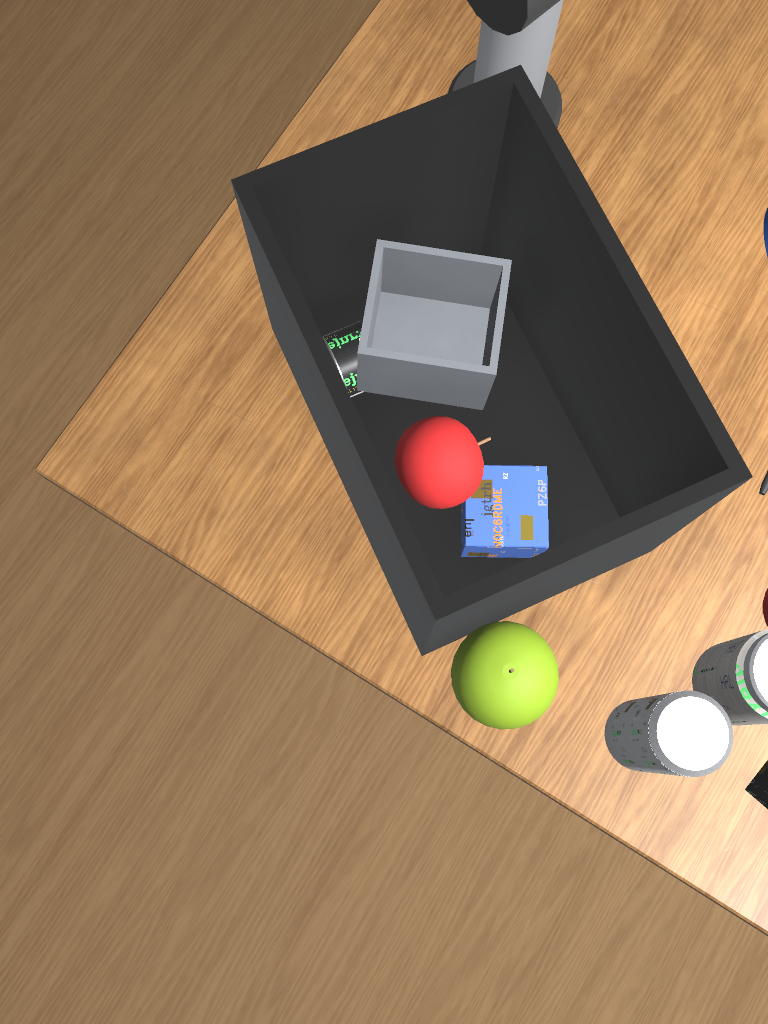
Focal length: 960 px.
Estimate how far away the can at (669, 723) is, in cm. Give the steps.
Physical span ≈ 5.0 cm
Endpoints: (669, 693), (669, 774)
Span in pixels = 774 − 693 = 81 px
Depth = focal length × physical span ÷ span in pixels = 960 × 5.0 ÷ 81 = 59.3 cm
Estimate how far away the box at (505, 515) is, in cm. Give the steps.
Physical span ≈ 7.1 cm
Endpoints: (505, 465), (505, 557)
Span in pixels = 557 − 465 = 92 px
Depth = focal length × physical span ÷ span in pixels = 960 × 7.1 ÷ 92 = 74.1 cm
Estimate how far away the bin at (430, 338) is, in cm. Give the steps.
Physical span ≈ 11.1 cm
Endpoints: (421, 400), (444, 250)
Span in pixels = √((444 − 421)² + (400 − 250)²) = 152 px
Depth = focal length × physical span ÷ span in pixels = 960 × 11.1 ÷ 152 = 70.1 cm
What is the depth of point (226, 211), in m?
0.834
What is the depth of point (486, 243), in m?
0.797
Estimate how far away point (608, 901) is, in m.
1.545
